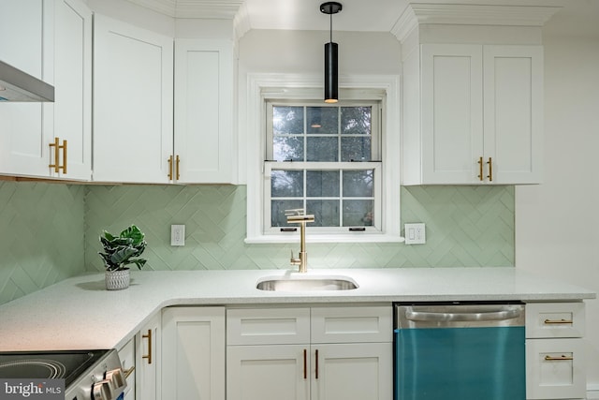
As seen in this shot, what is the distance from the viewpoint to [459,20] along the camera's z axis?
231cm

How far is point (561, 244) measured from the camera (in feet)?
8.75

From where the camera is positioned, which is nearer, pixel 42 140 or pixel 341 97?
pixel 42 140

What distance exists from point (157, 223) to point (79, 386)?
155cm

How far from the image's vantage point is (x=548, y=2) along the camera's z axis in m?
2.22

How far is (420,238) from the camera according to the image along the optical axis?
2607 millimetres

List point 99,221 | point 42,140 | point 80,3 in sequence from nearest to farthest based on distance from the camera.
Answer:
1. point 42,140
2. point 80,3
3. point 99,221

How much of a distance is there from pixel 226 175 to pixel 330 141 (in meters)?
0.86

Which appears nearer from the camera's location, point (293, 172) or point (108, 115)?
point (108, 115)

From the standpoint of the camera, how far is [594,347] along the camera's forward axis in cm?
267

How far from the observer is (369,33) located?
2.62 m

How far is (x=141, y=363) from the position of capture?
64.4 inches

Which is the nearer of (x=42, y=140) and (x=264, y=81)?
(x=42, y=140)

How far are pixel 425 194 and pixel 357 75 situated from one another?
88cm

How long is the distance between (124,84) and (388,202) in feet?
5.62

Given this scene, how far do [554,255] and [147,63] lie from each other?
2.75 m

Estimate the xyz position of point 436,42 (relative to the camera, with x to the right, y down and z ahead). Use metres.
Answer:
(0.79, -0.90, 2.32)

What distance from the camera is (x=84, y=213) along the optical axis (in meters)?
2.48

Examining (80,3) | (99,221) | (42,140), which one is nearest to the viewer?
(42,140)

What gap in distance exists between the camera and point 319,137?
9.00ft

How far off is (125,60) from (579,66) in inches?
110

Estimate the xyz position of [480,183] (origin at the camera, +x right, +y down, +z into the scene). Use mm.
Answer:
(1043, -97, 2330)

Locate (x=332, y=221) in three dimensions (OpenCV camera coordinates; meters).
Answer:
(0.23, 0.15, 2.75)
